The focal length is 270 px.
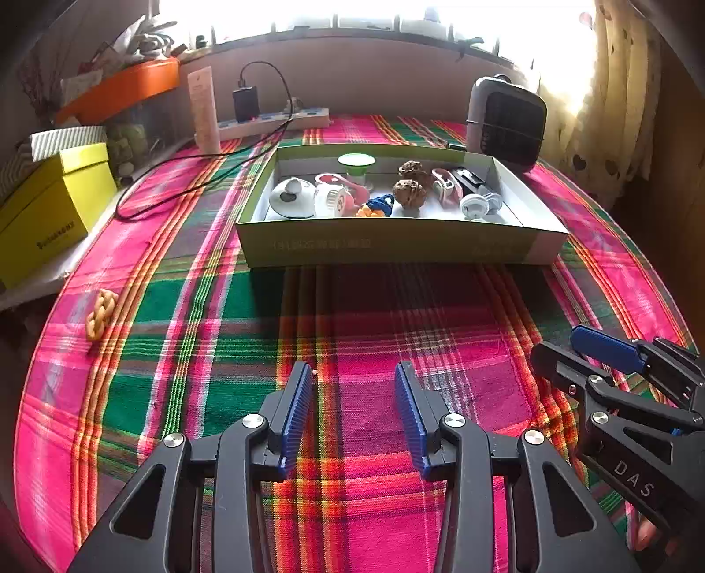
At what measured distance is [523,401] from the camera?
0.383 ft

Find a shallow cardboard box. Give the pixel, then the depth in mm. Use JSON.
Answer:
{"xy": [397, 245], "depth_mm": 165}

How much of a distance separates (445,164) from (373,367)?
0.788 ft

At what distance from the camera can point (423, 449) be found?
6.9cm

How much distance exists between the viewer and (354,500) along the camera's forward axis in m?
0.090

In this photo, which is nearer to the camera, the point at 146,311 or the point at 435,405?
the point at 435,405

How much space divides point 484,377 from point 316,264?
0.122 metres

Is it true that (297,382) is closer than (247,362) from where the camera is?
Yes

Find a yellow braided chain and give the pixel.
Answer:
(102,314)

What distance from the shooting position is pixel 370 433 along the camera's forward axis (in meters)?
0.111

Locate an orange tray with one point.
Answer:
[128,86]

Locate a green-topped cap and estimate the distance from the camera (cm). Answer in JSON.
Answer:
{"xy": [356, 164], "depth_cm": 21.5}

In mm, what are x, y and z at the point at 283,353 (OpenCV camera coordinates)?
(-36, 28, 136)

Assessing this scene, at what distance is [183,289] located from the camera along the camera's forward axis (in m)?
0.163

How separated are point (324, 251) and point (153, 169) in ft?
1.368

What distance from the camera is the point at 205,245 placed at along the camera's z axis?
193mm

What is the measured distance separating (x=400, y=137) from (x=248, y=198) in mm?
324

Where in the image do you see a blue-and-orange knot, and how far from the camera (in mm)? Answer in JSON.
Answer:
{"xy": [379, 206], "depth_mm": 193}

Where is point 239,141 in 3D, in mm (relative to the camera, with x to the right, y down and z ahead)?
(-193, -271, 381)

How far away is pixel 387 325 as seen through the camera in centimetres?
14.8

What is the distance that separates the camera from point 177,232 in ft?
0.680

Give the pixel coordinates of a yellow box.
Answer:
(53, 212)

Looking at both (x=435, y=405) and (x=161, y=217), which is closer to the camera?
(x=435, y=405)
